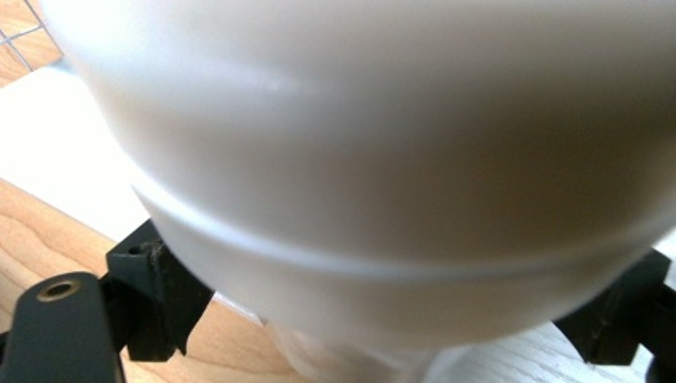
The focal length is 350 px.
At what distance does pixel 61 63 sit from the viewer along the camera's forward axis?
0.248 metres

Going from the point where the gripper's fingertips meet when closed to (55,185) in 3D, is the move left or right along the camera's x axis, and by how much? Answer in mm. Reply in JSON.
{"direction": "left", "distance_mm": 151}

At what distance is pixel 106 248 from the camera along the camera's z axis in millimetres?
166

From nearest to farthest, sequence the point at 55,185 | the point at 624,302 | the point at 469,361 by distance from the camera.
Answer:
1. the point at 624,302
2. the point at 469,361
3. the point at 55,185

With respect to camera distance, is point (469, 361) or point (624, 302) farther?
point (469, 361)

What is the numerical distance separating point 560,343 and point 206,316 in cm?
13.3

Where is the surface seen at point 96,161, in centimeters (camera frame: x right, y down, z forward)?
(-12.8, -1.5, 18.3)

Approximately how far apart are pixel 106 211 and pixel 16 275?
0.049 metres

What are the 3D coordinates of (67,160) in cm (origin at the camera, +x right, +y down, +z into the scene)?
(-14.4, -1.6, 18.4)

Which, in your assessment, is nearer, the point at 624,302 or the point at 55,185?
the point at 624,302

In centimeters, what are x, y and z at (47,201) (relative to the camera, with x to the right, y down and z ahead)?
(-14.1, 0.5, 16.7)

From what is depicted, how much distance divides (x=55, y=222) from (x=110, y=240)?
0.036m

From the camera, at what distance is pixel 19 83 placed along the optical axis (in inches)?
9.16

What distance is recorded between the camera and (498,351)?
0.369 ft

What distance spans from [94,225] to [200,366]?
0.266 feet

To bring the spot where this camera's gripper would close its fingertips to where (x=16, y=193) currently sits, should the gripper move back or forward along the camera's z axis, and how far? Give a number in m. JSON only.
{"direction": "forward", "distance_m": 0.077}

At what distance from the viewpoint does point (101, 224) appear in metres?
0.157

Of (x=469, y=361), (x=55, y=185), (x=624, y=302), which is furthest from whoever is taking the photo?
(x=55, y=185)

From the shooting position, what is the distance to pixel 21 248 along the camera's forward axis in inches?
6.59

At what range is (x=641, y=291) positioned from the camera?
6.4 centimetres

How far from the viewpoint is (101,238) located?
0.170 meters

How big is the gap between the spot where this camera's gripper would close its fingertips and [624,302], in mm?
67

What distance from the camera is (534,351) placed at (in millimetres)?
118

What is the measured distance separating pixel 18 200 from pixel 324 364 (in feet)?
0.635

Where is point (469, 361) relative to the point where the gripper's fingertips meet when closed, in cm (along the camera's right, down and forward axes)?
(3.0, 4.3, -1.1)

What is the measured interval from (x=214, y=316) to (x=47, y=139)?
149mm
